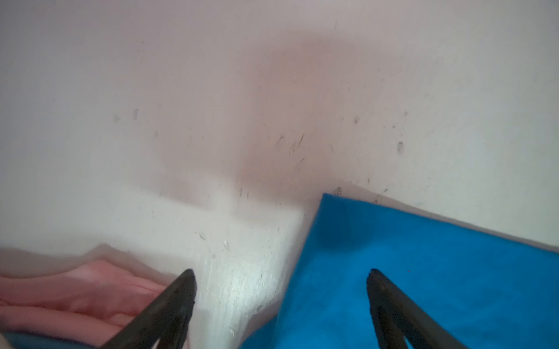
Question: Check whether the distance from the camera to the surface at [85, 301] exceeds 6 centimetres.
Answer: yes

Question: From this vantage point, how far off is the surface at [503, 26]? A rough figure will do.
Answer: It's 10 centimetres away.

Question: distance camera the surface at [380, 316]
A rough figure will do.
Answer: Maybe 8 centimetres.

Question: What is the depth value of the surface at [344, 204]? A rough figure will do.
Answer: About 12 centimetres.

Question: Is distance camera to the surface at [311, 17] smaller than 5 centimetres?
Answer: no

